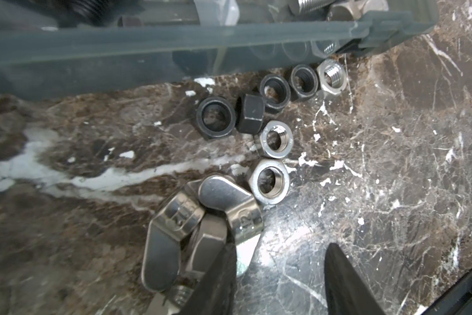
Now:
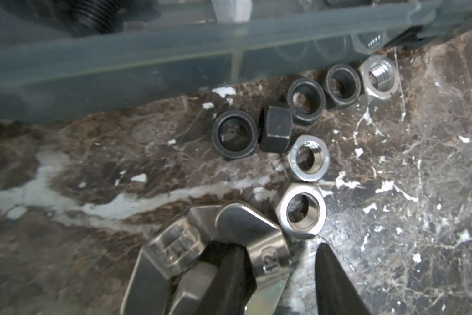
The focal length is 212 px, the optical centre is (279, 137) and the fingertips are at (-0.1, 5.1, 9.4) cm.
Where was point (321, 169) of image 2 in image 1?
[287, 149]
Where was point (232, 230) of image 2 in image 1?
[212, 197]
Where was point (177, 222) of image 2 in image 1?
[177, 195]
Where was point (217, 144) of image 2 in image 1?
[201, 124]
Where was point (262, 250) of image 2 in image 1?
[238, 213]
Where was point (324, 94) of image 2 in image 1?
[289, 88]
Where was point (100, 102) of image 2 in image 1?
[88, 85]
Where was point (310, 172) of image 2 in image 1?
[278, 151]
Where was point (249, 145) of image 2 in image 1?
[228, 126]
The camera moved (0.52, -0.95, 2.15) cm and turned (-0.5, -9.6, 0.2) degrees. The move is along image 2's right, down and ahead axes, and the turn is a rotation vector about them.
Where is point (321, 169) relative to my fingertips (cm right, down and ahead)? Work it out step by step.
Match in image 1: (287, 149)
Lens distortion: small
Corrected for the turn = (287, 149) rotated by (0.5, 9.6, -0.2) degrees = (323, 147)
Parallax in y = 147 - 169 = -22 px
Pixels from centre = 147 - 137 = 10 px
Depth = (focal length * move down - pixels from centre * move ahead) / parallax = (212 * (-0.95) - 10 * 2.15) / (-22) = (-201.4 - 21.5) / (-22) = -222.9 / (-22) = 10.1 cm
Right of the camera = (x - centre x) * depth / focal length = (321 - 279) * 10.1 / 212 = 2.0 cm
Down from the camera = (y - centre y) * depth / focal length = (169 - 137) * 10.1 / 212 = 1.5 cm
Offset = (right, down, depth) - fingertips = (2.0, 1.5, 10.1) - (-0.1, 5.1, 9.4) = (2.1, -3.6, 0.7) cm
If I closed now, would that point be between the fingertips? no
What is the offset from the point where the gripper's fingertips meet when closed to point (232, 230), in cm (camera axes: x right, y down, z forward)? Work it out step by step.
Match in image 1: (212, 197)
Lens distortion: small
Corrected for the turn = (212, 197) rotated by (0.5, 9.6, -0.2) degrees = (250, 193)
Parallax in y = 193 - 230 = -37 px
Pixels from centre = 193 - 137 = 56 px
Depth = (focal length * move down - pixels from centre * move ahead) / parallax = (212 * (-0.95) - 56 * 2.15) / (-37) = (-201.4 - 120.4) / (-37) = -321.8 / (-37) = 8.7 cm
Right of the camera ≈ -1.9 cm
Down from the camera ≈ 3.6 cm
Offset = (right, down, depth) - fingertips = (-1.9, 3.6, 8.7) - (-0.1, 5.1, 9.4) = (-1.8, -1.5, -0.7) cm
If I closed now, would that point be between the fingertips? maybe
